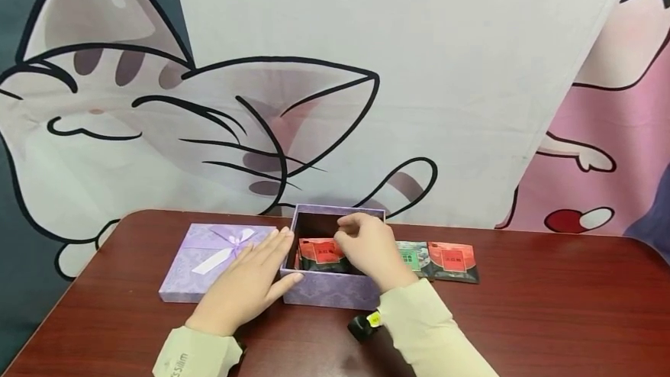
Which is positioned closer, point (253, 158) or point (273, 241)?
point (273, 241)

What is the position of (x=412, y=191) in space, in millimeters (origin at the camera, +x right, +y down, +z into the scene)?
(134, 6, 618)

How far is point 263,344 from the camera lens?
1.591 feet

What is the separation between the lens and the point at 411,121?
52.7 centimetres

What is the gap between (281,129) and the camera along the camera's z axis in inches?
21.65

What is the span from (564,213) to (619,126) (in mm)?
197

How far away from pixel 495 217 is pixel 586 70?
30.3cm

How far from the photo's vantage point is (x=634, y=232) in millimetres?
662

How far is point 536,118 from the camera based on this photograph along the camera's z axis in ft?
1.676

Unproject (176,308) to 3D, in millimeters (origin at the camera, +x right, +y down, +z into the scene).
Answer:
(-240, 202, 533)

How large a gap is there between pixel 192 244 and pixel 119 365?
0.206 m

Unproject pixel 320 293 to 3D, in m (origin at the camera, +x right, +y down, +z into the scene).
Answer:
(-0.022, 0.168, 0.508)

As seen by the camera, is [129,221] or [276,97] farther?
[129,221]

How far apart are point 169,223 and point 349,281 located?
40.7 cm

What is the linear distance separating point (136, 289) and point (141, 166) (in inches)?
8.80

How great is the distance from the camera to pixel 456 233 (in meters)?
0.677

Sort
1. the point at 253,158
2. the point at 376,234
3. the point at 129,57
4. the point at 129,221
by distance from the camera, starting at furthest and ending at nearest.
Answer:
the point at 129,221, the point at 253,158, the point at 129,57, the point at 376,234

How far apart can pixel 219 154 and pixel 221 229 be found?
0.466 ft

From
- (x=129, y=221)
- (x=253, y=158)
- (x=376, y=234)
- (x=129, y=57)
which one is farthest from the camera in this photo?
(x=129, y=221)

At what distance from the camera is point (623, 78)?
0.473 meters

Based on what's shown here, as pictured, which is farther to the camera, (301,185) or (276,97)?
(301,185)

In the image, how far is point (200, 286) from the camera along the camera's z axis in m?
0.521

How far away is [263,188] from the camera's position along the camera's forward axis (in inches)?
25.18
